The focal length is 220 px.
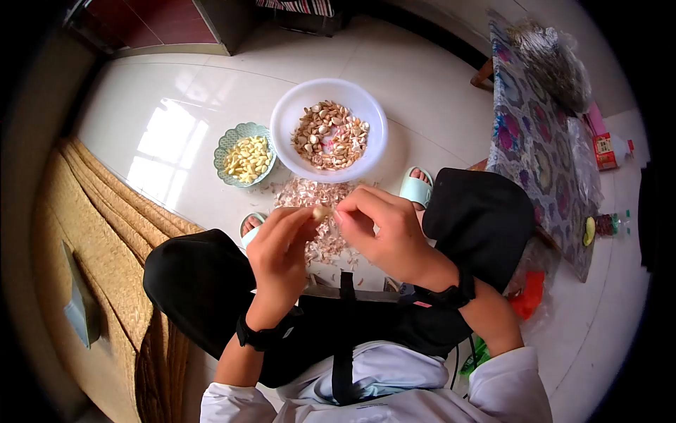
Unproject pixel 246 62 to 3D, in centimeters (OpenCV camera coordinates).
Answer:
(-31.1, -60.8, 64.8)

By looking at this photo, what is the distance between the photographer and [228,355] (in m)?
0.216

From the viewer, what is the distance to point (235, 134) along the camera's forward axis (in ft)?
2.062

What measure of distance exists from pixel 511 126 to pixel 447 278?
1.234 ft

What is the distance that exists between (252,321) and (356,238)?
0.490 feet

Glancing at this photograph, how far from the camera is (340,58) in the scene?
0.663 meters

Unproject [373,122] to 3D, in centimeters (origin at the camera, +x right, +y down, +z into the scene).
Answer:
(14.6, -29.2, 61.4)

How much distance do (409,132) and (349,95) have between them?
23.8 centimetres

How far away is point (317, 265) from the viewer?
661 millimetres

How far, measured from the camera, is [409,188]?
61.7 cm

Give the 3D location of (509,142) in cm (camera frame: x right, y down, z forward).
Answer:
(35.7, -14.6, 28.9)

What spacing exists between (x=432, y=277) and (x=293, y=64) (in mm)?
805

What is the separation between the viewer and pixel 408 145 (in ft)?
2.172

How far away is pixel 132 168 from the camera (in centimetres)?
169.1

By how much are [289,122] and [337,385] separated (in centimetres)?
69.6

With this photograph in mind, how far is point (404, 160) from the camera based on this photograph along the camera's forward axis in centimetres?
66.3

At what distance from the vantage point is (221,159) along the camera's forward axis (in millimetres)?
620

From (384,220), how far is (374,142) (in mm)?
510
